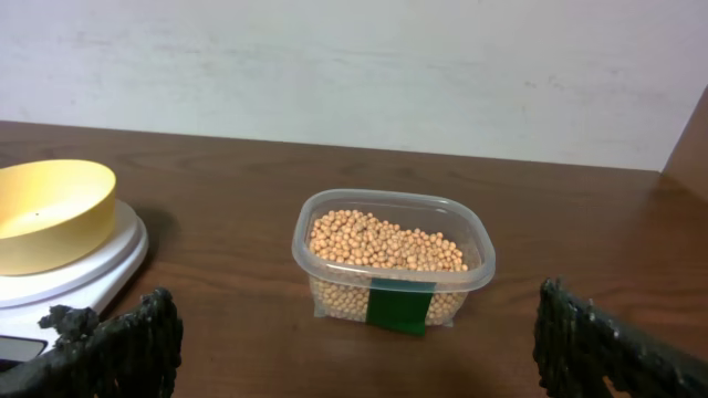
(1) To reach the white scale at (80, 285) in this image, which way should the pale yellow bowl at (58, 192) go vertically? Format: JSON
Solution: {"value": "down"}
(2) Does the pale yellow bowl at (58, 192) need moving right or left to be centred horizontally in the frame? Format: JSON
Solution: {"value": "right"}
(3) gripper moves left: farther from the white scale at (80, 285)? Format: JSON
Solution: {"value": false}
